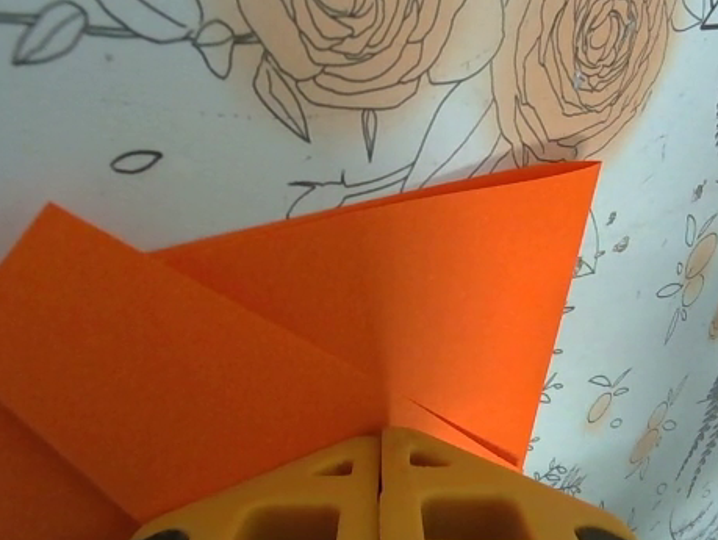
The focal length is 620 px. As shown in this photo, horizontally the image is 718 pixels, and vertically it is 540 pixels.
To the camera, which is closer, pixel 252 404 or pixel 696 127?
pixel 252 404

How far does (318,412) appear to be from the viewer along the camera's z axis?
0.263ft

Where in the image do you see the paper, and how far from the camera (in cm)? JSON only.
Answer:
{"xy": [388, 310], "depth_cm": 8.1}

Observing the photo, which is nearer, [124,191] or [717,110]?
[124,191]

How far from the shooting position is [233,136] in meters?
0.059

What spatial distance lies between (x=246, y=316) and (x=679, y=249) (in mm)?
105

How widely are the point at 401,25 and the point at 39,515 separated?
0.207 feet

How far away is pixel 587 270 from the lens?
0.366 ft

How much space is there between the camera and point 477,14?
0.230 feet

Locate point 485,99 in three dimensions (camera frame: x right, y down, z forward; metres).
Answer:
(0.016, -0.022, 0.077)

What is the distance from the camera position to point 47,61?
0.154ft

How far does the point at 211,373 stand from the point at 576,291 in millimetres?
72

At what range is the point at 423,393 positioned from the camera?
9.2cm

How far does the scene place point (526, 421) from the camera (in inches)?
4.56

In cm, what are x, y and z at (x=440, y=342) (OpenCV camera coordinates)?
(1.2, 1.0, 9.0)

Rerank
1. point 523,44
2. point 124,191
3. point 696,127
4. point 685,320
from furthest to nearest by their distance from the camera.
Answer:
point 685,320 → point 696,127 → point 523,44 → point 124,191

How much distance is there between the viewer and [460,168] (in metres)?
0.080

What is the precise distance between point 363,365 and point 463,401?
0.083ft
